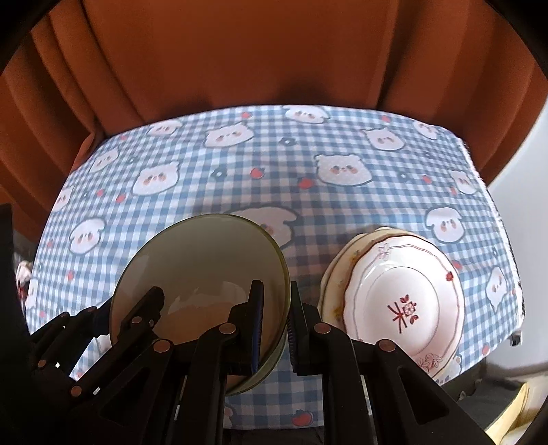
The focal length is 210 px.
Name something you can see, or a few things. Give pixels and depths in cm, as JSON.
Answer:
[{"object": "checked tabletop", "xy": [274, 171], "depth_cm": 33.0}, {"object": "green-edged bowl", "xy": [206, 274], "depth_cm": 15.1}]

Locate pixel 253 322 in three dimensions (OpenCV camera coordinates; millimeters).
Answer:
(-8, 37, 83)

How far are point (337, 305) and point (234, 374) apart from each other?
5.99 inches

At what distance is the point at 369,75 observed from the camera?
331 millimetres

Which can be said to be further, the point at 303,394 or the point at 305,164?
the point at 305,164

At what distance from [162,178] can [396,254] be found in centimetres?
38.2

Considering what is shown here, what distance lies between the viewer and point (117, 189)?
32.9 cm

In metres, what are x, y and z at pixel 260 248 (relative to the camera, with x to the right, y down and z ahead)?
(-0.007, 0.008, 0.127)

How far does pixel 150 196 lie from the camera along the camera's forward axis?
31.6cm

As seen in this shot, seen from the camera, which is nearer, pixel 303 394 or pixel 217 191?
pixel 303 394

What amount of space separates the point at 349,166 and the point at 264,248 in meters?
0.286

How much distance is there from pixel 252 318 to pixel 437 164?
51.2cm

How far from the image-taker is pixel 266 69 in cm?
34.4

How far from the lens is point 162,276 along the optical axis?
0.468 ft

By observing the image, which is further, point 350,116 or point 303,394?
point 350,116

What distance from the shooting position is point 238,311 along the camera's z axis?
9.2 centimetres

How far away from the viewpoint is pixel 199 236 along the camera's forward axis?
14.3 cm

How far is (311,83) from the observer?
1.232ft
